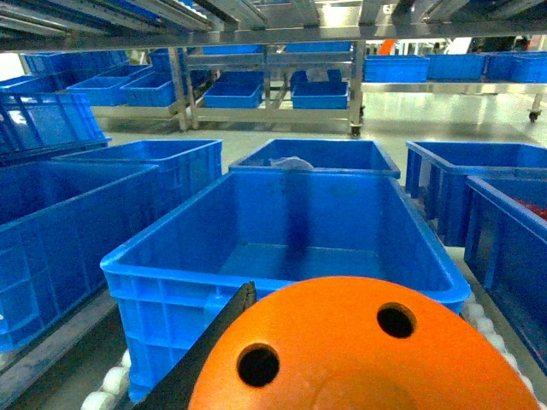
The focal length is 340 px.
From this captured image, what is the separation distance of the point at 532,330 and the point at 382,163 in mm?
470

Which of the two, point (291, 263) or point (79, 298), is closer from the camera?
point (79, 298)

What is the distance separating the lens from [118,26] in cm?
100.6

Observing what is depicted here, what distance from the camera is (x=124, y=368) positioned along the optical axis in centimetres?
41.3

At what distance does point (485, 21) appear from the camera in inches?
33.85

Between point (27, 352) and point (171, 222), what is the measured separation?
0.888 feet

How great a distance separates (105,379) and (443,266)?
1.296 feet

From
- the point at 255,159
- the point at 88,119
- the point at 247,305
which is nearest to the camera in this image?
the point at 247,305

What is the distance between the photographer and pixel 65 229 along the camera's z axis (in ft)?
1.625

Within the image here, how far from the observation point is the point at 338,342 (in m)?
0.068

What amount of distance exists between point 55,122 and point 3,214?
43.0 centimetres

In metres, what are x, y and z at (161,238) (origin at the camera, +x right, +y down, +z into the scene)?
(-0.141, 0.032, 0.403)

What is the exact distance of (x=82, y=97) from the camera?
115.1 centimetres

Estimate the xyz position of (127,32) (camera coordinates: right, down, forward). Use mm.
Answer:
(-456, -541, 1014)

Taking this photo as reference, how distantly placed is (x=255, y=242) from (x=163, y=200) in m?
0.247

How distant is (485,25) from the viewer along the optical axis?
861 mm

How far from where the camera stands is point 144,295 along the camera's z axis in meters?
0.307

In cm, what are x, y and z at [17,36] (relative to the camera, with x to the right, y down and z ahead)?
(-81.6, -54.7, 105.6)

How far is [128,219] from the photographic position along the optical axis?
2.150ft

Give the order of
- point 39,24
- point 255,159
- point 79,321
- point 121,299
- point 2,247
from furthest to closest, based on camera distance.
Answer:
point 39,24
point 255,159
point 79,321
point 2,247
point 121,299

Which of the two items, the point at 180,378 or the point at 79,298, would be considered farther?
the point at 79,298

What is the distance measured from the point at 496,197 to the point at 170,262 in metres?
0.488

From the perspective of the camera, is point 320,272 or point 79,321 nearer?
point 79,321
